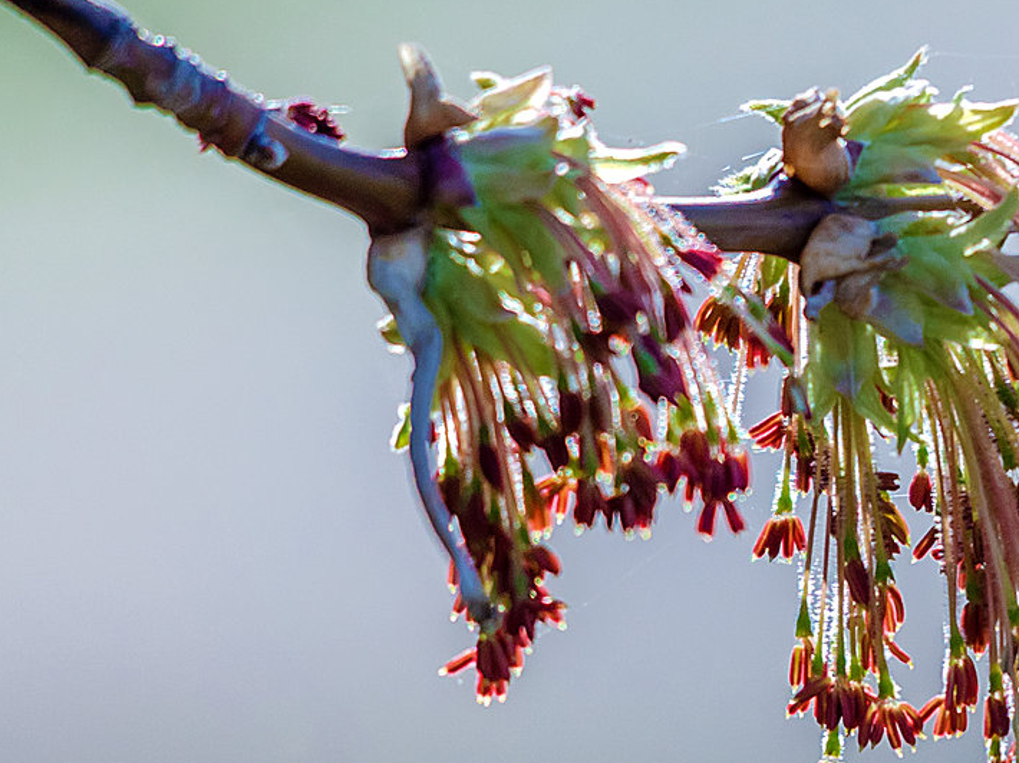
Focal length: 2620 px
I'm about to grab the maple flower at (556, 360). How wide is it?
1.4cm
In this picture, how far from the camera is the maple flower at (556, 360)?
11.1cm
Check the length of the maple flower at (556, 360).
2.7cm
